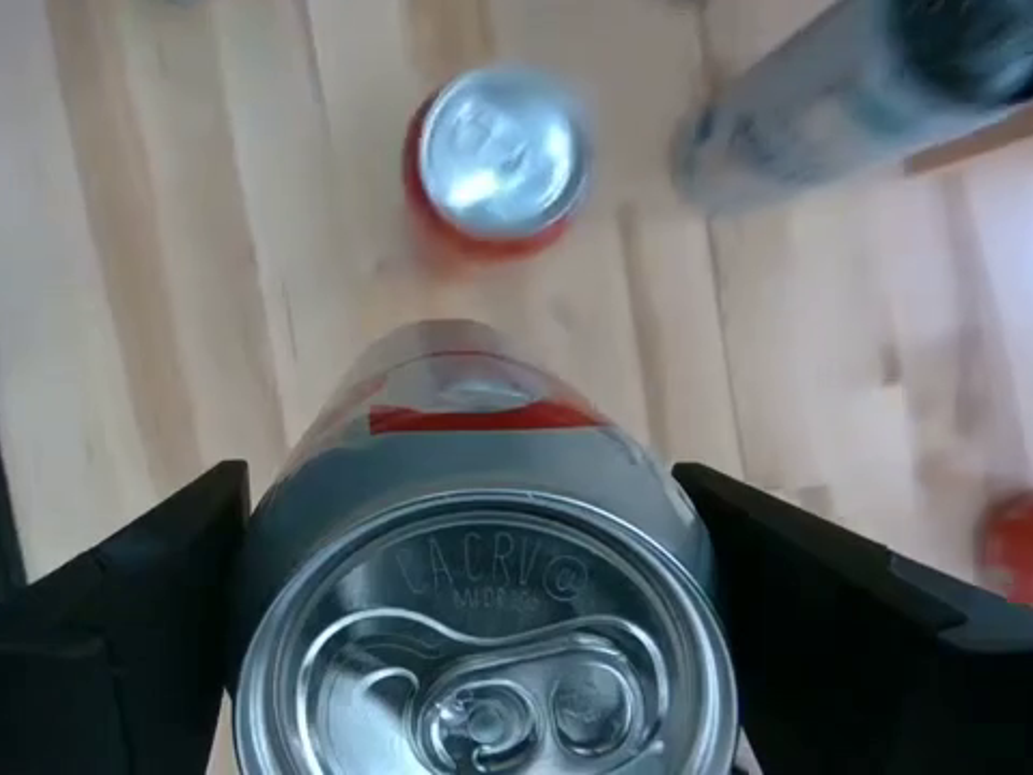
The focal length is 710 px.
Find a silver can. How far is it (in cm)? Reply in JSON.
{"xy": [474, 582], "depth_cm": 7.4}
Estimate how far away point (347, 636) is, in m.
0.07
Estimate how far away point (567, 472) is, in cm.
7.6
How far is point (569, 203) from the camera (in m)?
0.23
